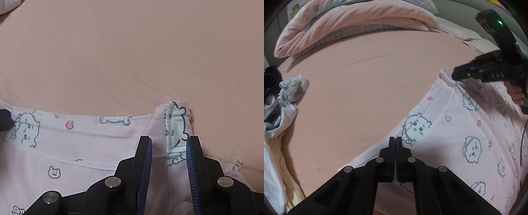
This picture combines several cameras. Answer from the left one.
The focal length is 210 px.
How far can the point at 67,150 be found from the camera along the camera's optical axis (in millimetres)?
163

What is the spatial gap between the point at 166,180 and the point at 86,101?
91mm

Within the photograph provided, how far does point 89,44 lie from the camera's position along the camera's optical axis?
20.0cm

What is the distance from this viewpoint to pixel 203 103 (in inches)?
5.79

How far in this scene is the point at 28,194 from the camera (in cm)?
15.8

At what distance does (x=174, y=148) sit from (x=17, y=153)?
146mm

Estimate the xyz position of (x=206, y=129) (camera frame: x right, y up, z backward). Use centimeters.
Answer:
(5.2, -1.6, -13.9)

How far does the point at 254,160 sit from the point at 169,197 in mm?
64

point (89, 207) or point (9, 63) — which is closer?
point (89, 207)

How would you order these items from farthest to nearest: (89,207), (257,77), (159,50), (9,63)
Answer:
(9,63) → (159,50) → (257,77) → (89,207)

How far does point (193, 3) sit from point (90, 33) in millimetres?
111

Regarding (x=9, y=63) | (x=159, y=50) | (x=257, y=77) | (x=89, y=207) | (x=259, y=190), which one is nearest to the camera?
(x=89, y=207)

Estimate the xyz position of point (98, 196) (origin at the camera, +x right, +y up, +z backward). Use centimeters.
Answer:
(-1.4, -3.4, -7.5)

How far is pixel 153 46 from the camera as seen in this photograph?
0.178 m

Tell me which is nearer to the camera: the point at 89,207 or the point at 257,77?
the point at 89,207

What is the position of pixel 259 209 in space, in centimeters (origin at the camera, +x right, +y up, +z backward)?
(4.7, -4.2, -6.3)

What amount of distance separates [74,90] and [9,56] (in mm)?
135

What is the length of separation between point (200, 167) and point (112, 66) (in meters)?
0.122

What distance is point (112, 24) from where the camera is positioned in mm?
203

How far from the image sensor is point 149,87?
164 mm

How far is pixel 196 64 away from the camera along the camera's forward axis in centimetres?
16.1

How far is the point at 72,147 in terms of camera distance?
0.163 metres

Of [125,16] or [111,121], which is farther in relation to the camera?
[125,16]
